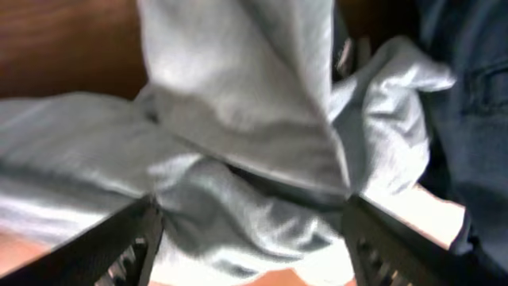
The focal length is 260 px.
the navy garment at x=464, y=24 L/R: right
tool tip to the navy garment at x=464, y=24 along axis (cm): 1.7
